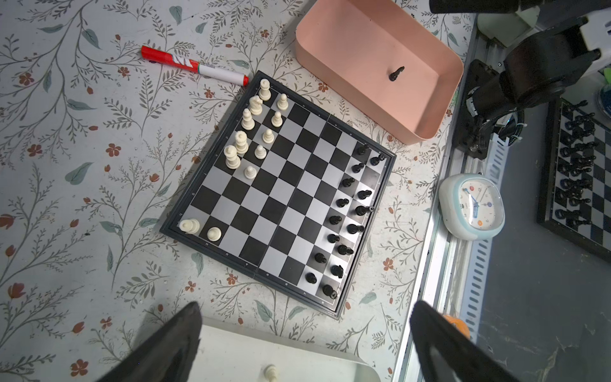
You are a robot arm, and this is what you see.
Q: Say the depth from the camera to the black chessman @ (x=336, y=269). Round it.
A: Approximately 11 in
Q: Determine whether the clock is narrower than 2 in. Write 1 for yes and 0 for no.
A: 0
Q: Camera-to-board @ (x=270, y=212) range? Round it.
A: Approximately 11 in
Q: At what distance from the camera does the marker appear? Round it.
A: Approximately 12 in
